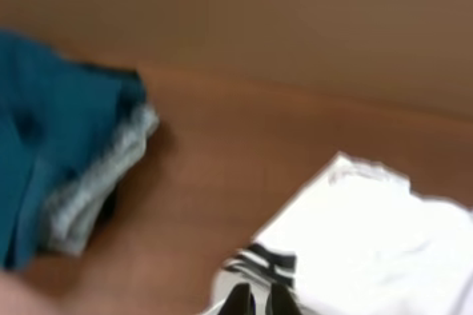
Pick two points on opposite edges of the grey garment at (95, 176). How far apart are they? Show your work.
True size: about 18.1 cm
Edge pixels: (49, 249), (139, 107)
Size in the image = sqrt((139 - 49)^2 + (249 - 107)^2) = 168 px
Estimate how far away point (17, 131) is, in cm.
39.3
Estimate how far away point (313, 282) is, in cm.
49.2
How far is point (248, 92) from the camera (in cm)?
64.5
